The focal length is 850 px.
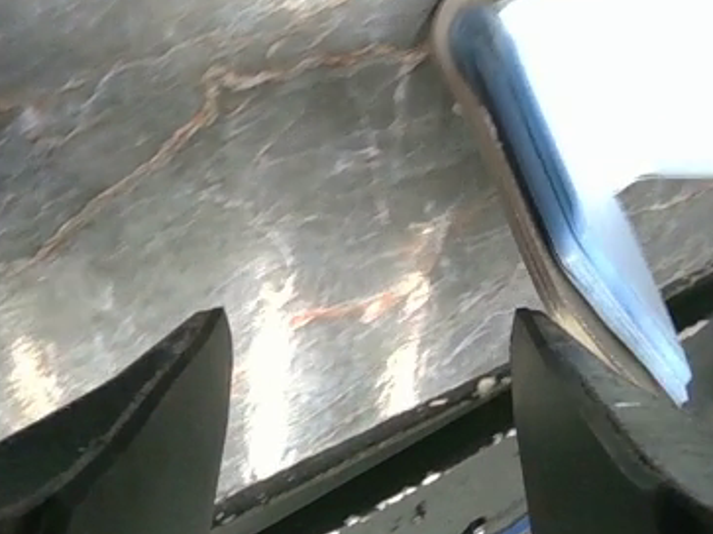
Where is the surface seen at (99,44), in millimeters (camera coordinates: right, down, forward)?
(-42, -36, 138)

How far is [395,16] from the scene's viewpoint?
175 millimetres

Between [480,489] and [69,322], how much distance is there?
189 millimetres

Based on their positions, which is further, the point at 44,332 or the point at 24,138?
the point at 44,332

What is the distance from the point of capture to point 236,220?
0.175 m

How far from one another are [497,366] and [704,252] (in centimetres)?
11.9

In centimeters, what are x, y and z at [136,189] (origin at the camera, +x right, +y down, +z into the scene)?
(-4.0, -1.4, 15.6)

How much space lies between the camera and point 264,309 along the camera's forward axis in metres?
0.192

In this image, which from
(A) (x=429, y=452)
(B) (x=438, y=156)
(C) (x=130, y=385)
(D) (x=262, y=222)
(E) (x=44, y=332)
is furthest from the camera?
(A) (x=429, y=452)

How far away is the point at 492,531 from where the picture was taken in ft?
1.087

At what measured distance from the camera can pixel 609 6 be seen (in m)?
0.190

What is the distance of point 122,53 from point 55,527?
9.1 centimetres

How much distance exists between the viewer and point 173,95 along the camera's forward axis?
15.1cm

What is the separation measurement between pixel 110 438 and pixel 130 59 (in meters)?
0.075

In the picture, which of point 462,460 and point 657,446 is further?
point 462,460

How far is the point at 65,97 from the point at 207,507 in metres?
0.069

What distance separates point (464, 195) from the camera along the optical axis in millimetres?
219

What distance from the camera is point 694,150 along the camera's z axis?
0.738 feet

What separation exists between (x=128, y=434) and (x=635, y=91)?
0.537 ft

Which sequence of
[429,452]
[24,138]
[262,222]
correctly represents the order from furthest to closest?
1. [429,452]
2. [262,222]
3. [24,138]

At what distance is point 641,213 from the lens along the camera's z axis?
287mm

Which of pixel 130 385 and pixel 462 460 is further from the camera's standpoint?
pixel 462 460

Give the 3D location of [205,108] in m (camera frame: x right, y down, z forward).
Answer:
(-0.028, -0.029, 0.156)
